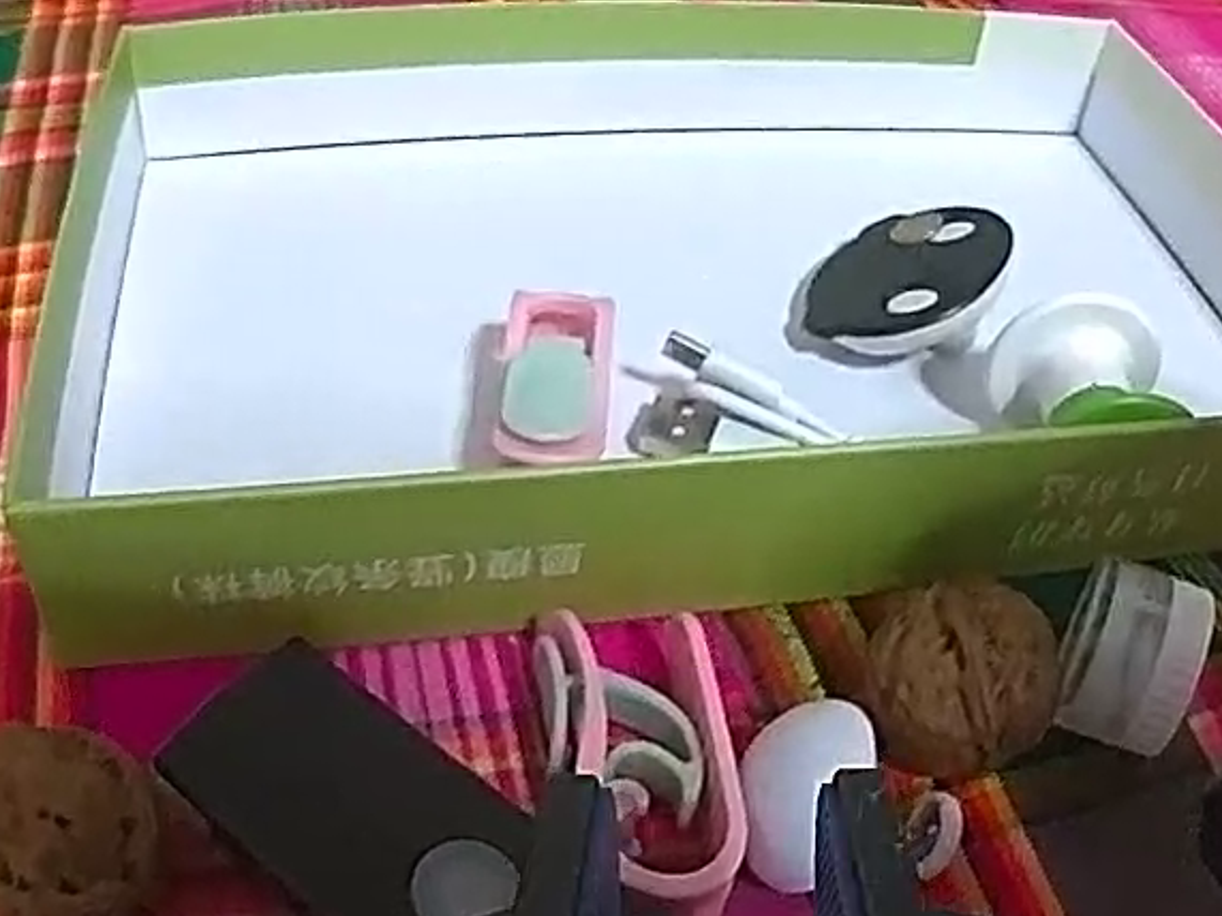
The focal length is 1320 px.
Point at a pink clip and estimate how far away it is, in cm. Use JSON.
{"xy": [548, 401], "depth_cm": 20.5}
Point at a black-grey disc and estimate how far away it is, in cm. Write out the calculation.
Position in the image: (902, 279)
Endpoints: (792, 302), (1004, 272)
Apparent span = sqrt((1004 - 792)**2 + (302 - 272)**2) = 214 px
True span ~ 4.2 cm
Depth = focal length * true span / apparent span = 1320 * 4.2 / 214 = 25.9 cm
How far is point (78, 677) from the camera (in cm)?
18.2
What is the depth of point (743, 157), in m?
0.31
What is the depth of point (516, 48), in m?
0.28
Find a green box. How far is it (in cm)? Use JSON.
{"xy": [495, 574], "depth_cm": 18.8}
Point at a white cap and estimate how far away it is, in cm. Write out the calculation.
Position in the image: (1126, 649)
Endpoints: (1101, 743), (1160, 567)
Apparent span = sqrt((1160 - 1101)**2 + (743 - 567)**2) = 186 px
True span ~ 2.8 cm
Depth = focal length * true span / apparent span = 1320 * 2.8 / 186 = 19.9 cm
